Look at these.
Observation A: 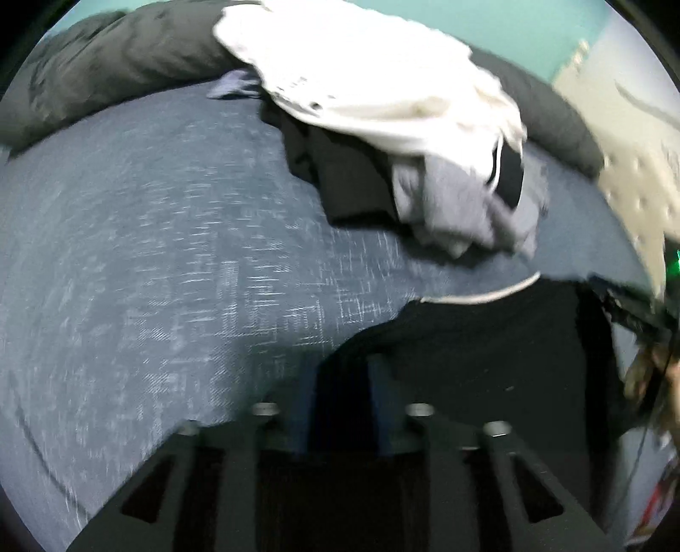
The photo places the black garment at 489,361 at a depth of 159 mm.
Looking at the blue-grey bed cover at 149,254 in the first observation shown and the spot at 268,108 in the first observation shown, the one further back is the spot at 268,108 in the first observation shown.
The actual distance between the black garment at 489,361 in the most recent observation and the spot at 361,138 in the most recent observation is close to 192 mm.
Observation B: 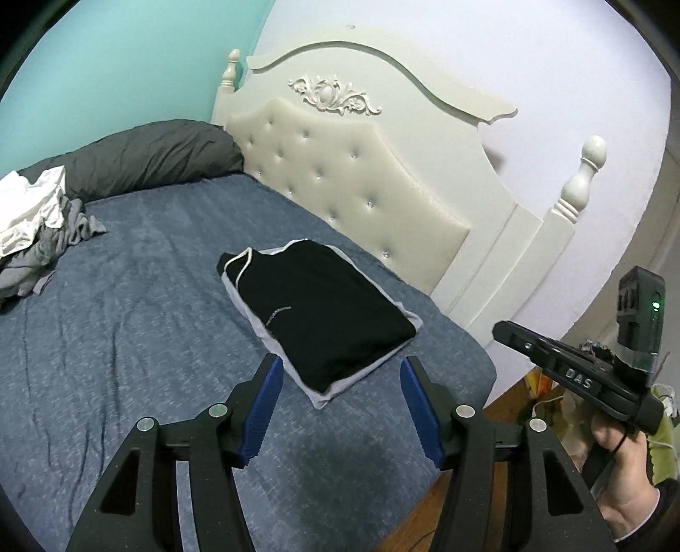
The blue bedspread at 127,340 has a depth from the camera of 346 mm.
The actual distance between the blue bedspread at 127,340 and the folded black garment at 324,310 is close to 361 mm.
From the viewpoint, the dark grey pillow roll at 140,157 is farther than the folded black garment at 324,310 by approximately 197 mm.
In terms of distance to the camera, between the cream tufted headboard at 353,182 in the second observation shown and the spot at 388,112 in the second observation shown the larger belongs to the cream tufted headboard at 353,182 in the second observation shown.
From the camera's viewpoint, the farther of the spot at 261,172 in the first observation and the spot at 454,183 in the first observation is the spot at 261,172 in the first observation.
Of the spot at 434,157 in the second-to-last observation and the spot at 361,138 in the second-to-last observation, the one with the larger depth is the spot at 361,138 in the second-to-last observation.
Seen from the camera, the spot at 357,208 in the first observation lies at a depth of 182 mm.
